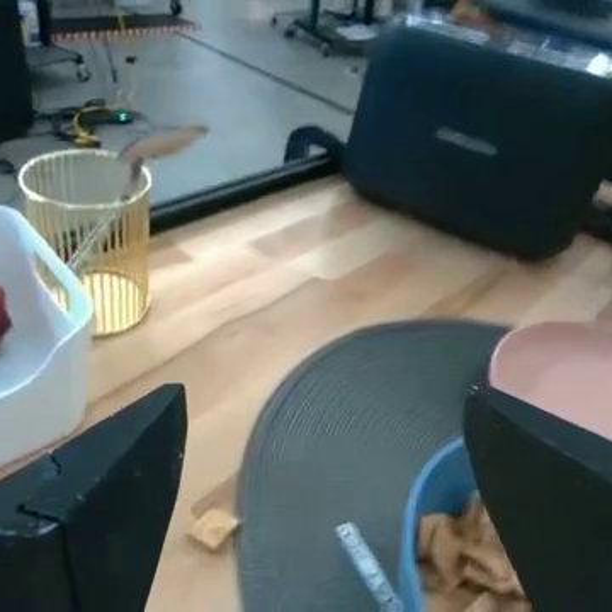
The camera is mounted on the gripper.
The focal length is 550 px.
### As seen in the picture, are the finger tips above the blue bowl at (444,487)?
Yes.

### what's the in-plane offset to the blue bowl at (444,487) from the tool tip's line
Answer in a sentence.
Pointing the fingers straight at the blue bowl calls for a shift of 6.8cm right and 11.0cm down.

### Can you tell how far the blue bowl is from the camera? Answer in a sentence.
The depth of the blue bowl is 25.8cm.

